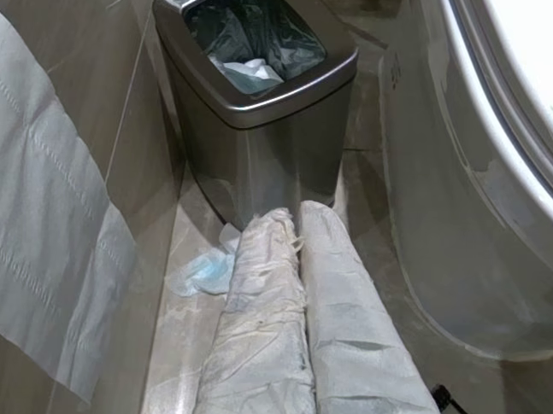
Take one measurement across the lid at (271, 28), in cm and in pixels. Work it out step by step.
True size ≈ 18.5 cm
Edges: (184, 77), (321, 1)
Size in pixels = √((321 − 184)² + (77 − 1)²) = 157 px
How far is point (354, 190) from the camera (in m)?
0.84
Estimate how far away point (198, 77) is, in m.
0.60
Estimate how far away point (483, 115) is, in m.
0.38
